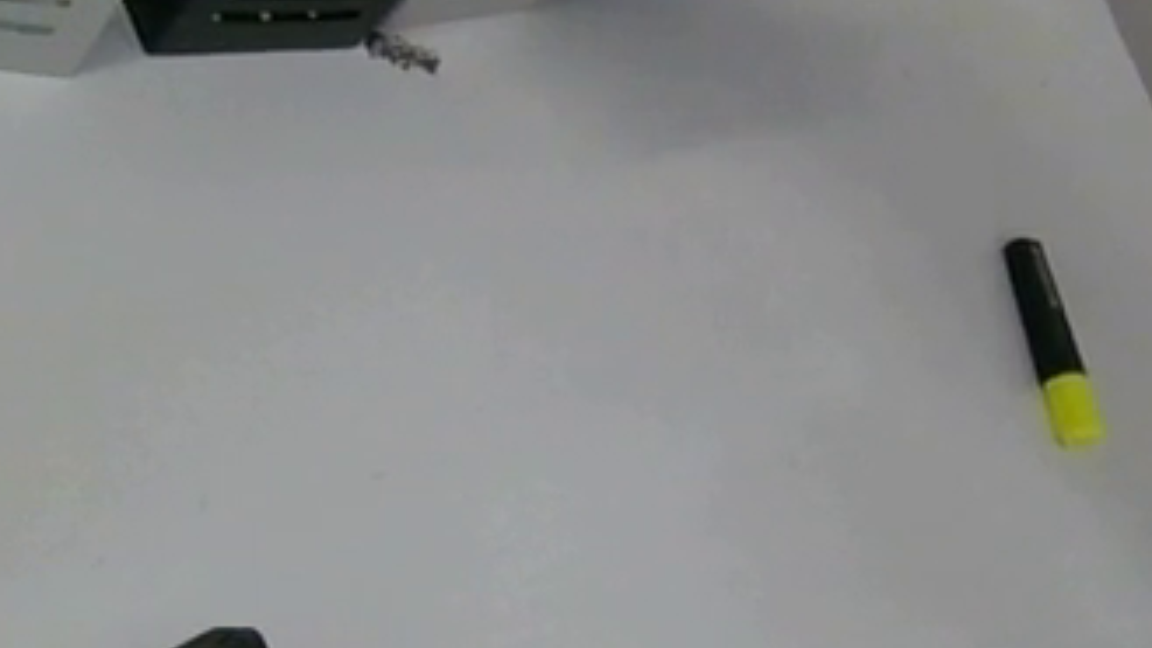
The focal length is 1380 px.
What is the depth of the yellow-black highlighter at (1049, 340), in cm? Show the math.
Physical size ≈ 10.6 cm
Opposite edges: (1016, 240), (1085, 446)
Size in pixels = √((1085 − 1016)² + (446 − 240)²) = 217 px
Depth = focal length × physical size / size in pixels = 1380 × 10.6 / 217 = 67.4 cm
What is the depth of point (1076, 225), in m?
0.731
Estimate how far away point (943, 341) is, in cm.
61.7
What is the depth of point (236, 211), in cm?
39.8
